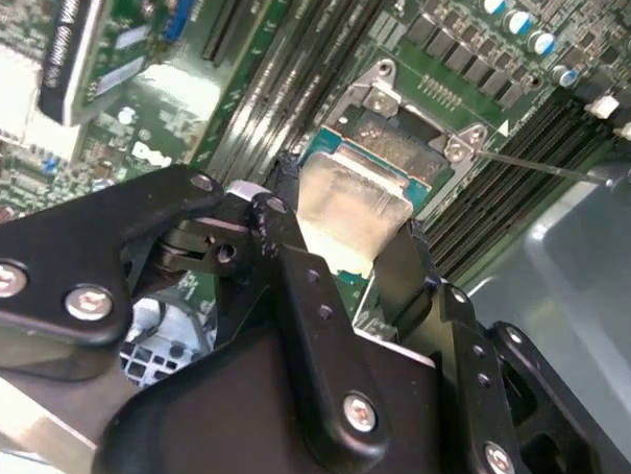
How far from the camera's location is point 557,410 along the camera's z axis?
9.2 centimetres

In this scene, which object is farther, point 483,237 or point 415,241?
point 483,237

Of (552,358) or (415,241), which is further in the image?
(552,358)

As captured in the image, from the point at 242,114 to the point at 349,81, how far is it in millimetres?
52

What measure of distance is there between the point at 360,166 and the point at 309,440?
0.096 m

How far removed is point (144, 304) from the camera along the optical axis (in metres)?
0.292

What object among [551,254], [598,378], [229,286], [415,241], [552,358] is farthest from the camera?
[551,254]

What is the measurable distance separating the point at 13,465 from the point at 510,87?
0.330m

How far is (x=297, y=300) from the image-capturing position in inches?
3.03

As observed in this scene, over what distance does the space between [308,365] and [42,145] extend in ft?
0.665

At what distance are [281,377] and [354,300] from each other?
7.83 inches

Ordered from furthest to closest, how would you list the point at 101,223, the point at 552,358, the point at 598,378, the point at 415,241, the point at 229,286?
the point at 552,358, the point at 598,378, the point at 415,241, the point at 229,286, the point at 101,223

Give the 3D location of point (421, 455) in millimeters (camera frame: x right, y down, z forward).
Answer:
(18, 37, 69)

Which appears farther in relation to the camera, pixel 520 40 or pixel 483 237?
pixel 483 237

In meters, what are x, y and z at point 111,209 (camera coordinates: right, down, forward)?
(-0.040, -0.005, 0.080)

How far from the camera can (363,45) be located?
0.178 m

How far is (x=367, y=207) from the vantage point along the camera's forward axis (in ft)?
0.474

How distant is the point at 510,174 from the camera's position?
0.207 metres

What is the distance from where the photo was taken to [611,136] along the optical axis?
190mm

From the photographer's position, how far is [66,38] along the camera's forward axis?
0.115 meters

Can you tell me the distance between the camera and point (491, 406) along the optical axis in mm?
78

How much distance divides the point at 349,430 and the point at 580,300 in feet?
0.568

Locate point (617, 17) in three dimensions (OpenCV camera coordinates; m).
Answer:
(0.126, -0.091, 0.169)
